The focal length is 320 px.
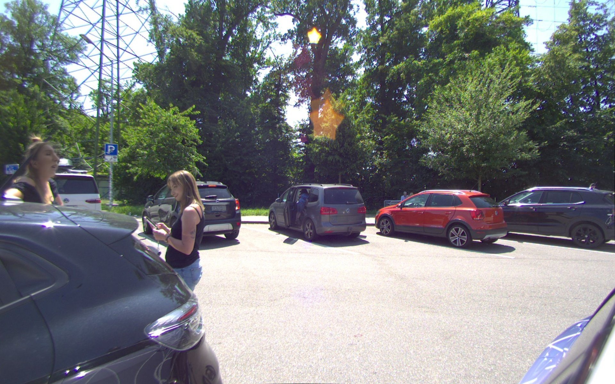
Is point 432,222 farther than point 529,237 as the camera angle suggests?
No

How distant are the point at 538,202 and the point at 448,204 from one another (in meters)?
3.01

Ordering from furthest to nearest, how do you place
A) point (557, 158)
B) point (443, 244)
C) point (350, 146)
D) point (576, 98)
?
point (576, 98) → point (557, 158) → point (350, 146) → point (443, 244)

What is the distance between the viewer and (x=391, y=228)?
1016 centimetres

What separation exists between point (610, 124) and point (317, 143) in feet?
63.6

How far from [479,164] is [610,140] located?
971cm

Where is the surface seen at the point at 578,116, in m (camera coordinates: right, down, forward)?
(17.67, -4.41, 20.44)

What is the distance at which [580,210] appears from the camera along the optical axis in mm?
8532

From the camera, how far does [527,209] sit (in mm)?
9444

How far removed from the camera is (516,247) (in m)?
8.22

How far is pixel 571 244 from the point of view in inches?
337

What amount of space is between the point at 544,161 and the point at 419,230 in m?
16.7

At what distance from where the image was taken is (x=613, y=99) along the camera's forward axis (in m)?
21.8

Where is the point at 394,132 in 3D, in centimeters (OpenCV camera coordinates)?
(735, -432, 2563)

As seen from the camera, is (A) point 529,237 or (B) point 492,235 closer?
(B) point 492,235

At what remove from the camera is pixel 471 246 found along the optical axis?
27.1ft

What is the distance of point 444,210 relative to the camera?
28.5 ft

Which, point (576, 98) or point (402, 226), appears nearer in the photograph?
point (402, 226)

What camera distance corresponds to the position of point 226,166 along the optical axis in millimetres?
27641

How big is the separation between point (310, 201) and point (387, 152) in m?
19.6

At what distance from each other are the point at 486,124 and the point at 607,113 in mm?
9587

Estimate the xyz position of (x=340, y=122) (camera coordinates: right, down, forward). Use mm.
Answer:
(2154, -3633, 18281)

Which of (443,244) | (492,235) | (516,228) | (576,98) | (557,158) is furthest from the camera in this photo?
(576,98)
